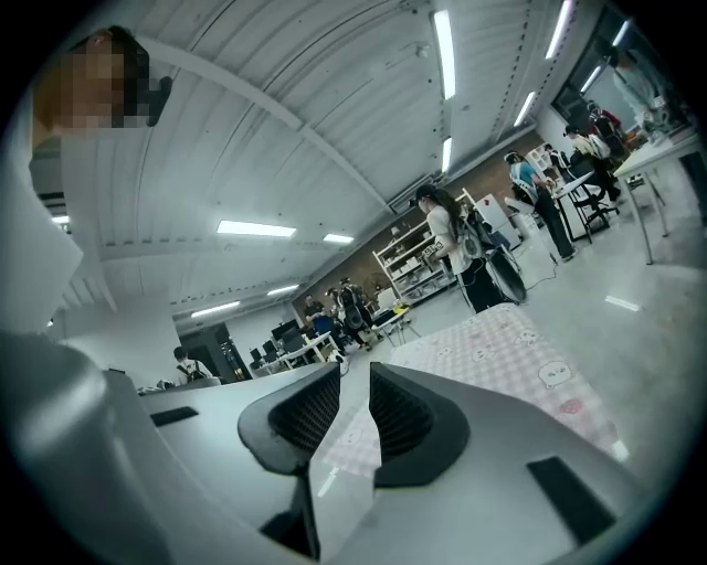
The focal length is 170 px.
Prompt: Could you estimate how far the spot at pixel 335,155 is from the camera?
1. 1.86m
2. 2.81m
Response: 1. 1.86m

Prompt: How far is the spot at pixel 472,155 away from the spot at pixel 386,150?
1. 2.98m
2. 5.85m
3. 22.50m
4. 11.47m
Response: 1. 2.98m

Prompt: camera to the spot at pixel 472,281 distance pls
1. 1.15m
2. 0.60m
Response: 1. 1.15m

Prompt: The spot at pixel 335,155 to the spot at pixel 455,305, how far?
1. 2.00m
2. 3.12m
Response: 2. 3.12m

